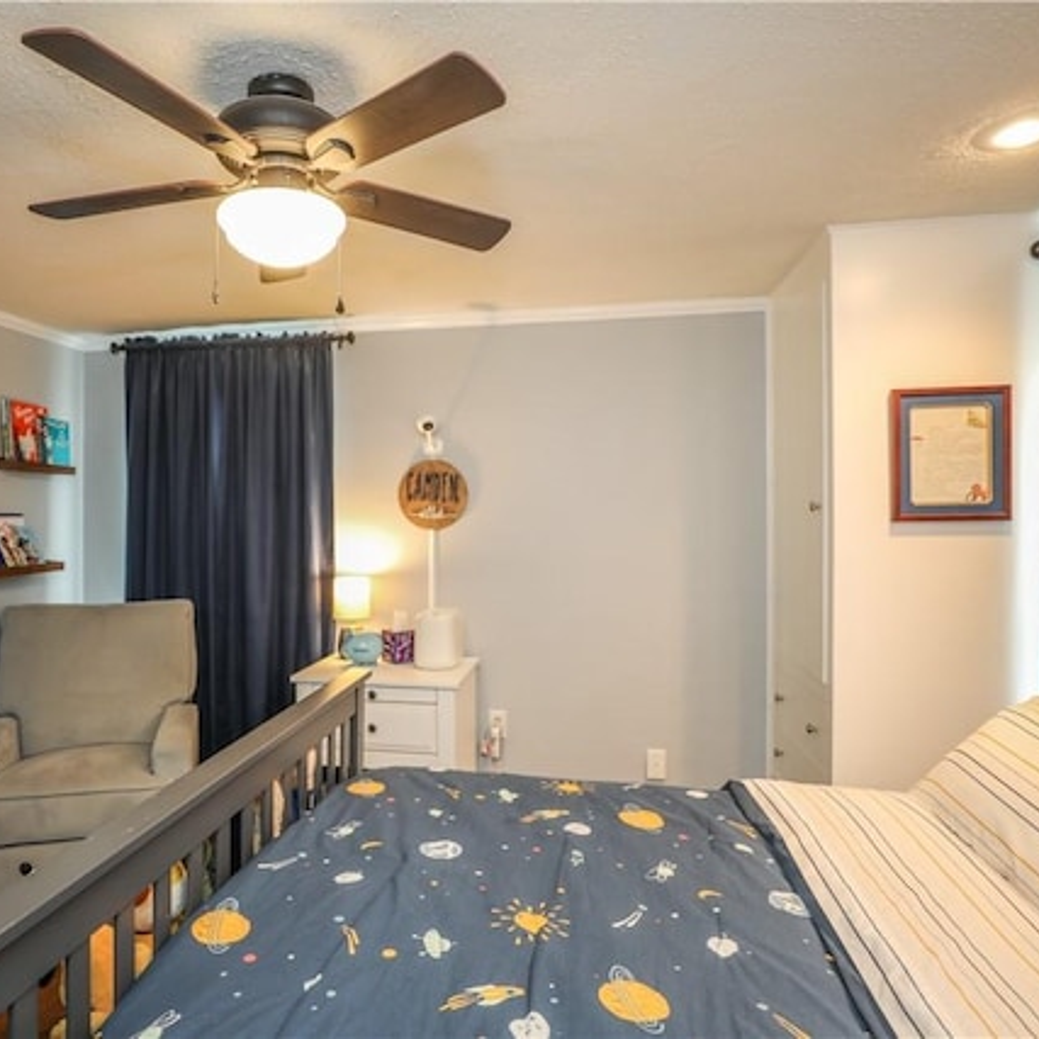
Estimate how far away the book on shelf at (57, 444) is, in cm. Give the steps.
Edge pixels: (58, 417), (57, 465)
Physical span ≈ 23.7 cm
Apparent span = sqrt((58 - 57)^2 + (465 - 417)^2) = 48 px
Focal length ≈ 690 px
Distance = focal length * physical span / apparent span = 690 * 23.7 / 48 = 340.7 cm
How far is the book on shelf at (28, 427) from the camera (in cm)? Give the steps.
Edge pixels: (25, 400), (25, 462)
Physical span ≈ 28.7 cm
Apparent span = 462 - 400 = 62 px
Distance = focal length * physical span / apparent span = 690 * 28.7 / 62 = 319.4 cm
